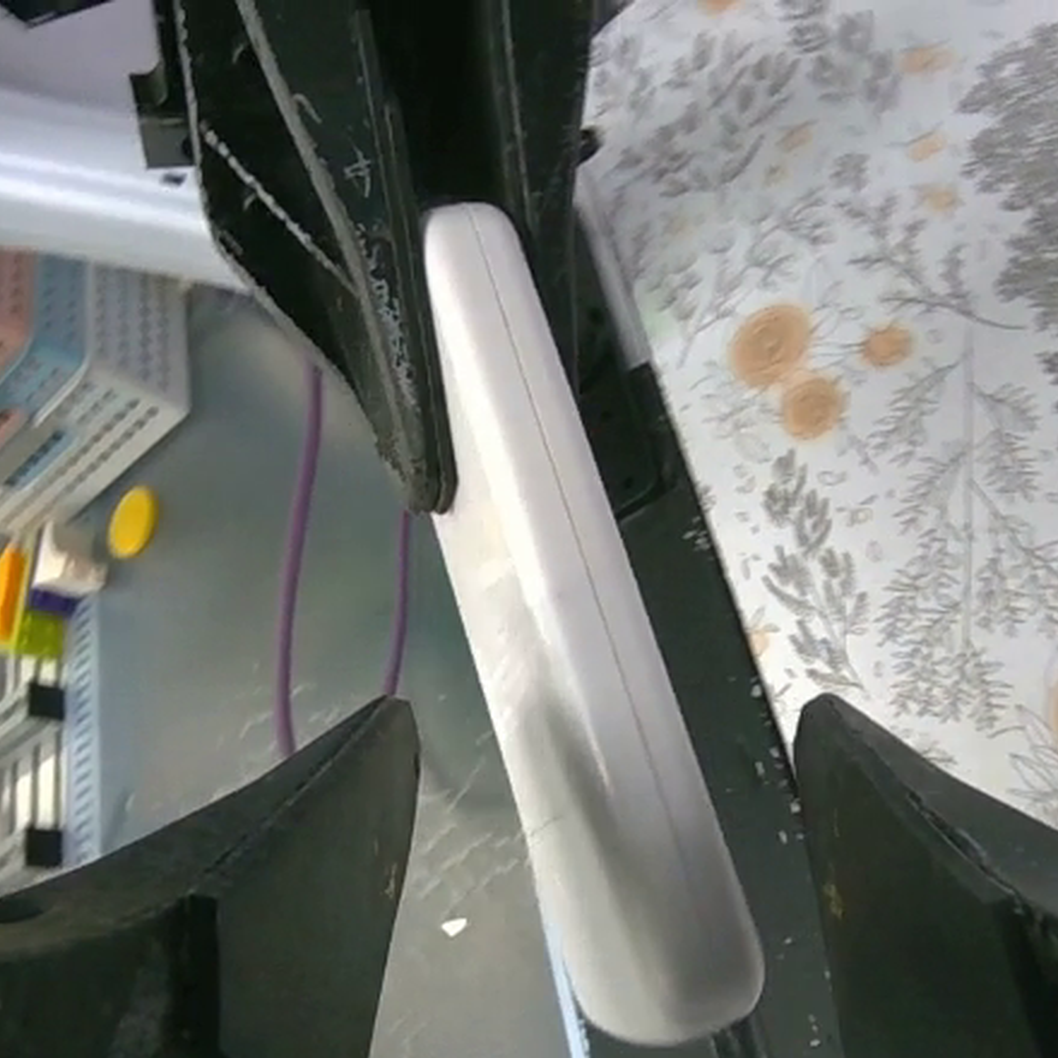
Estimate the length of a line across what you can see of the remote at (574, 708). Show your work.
Actual size ≈ 12.1 cm
Edge pixels: (423, 269), (689, 1039)
Size in pixels = √((689 − 423)² + (1039 − 269)²) = 815 px
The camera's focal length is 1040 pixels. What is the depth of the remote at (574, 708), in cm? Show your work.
Distance from the camera = focal length × actual size ÷ size in pixels = 1040 × 12.1 ÷ 815 = 15.4 cm
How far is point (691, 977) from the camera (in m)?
0.135
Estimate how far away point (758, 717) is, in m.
0.419
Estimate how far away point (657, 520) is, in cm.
47.5
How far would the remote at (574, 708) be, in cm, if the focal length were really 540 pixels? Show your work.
Distance from the camera = focal length × actual size ÷ size in pixels = 540 × 12.1 ÷ 815 = 8.0 cm
